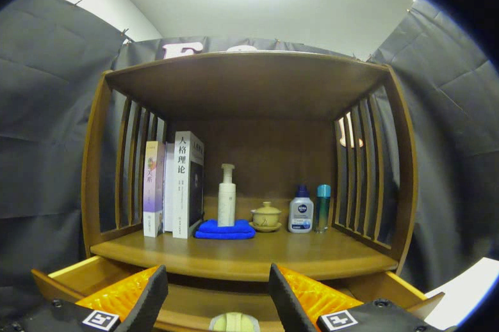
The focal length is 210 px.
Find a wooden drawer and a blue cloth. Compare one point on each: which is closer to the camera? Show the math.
Wooden drawer: at (190, 313), depth: about 27.6 cm
Blue cloth: at (210, 232), depth: about 44.9 cm
Depths: 27.6 < 44.9
Closer: wooden drawer
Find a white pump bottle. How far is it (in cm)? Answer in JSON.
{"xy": [227, 187], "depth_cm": 51.2}
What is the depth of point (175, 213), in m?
0.441
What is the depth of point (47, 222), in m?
0.629
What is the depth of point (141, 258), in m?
0.302
